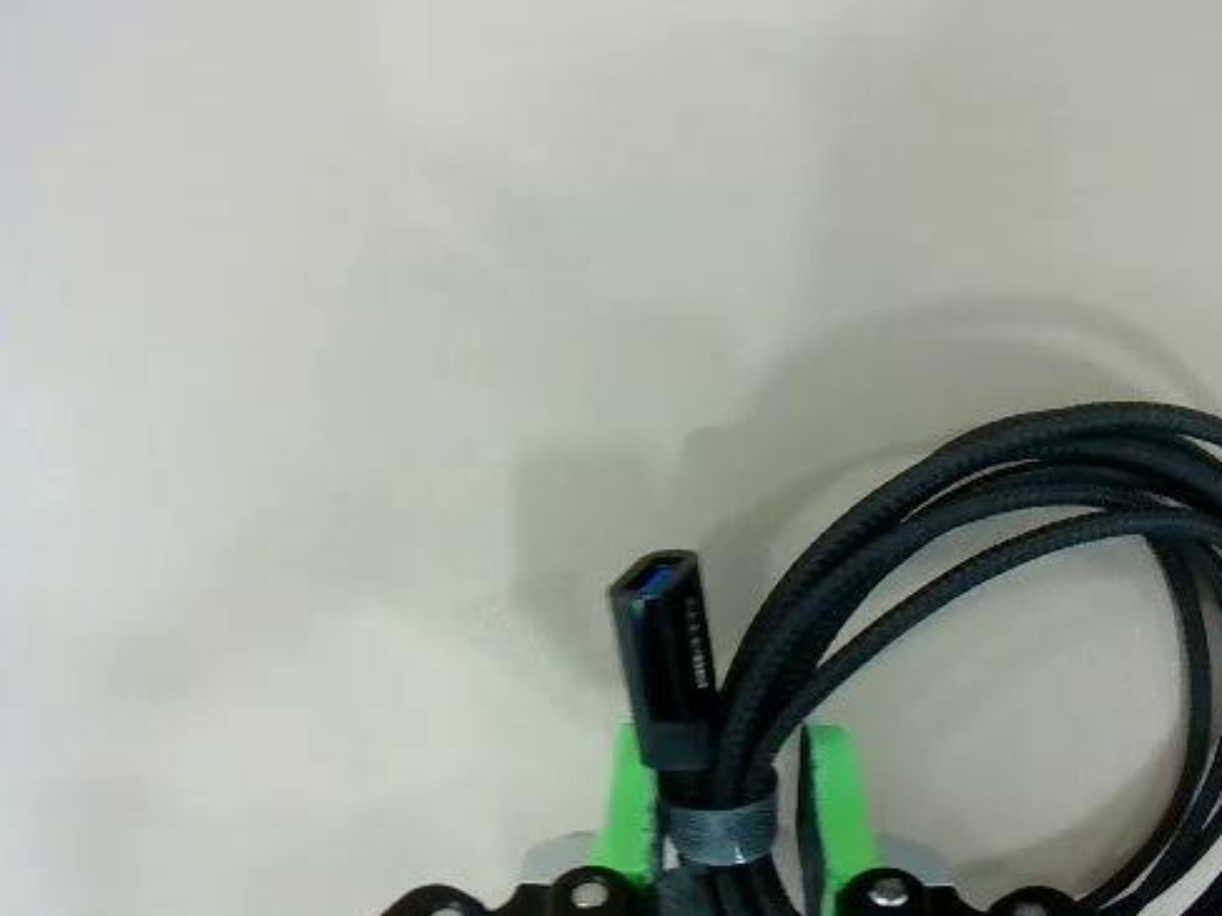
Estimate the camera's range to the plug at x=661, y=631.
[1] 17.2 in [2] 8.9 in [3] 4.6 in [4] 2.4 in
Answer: 3
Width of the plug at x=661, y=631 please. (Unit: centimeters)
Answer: 1.2 cm
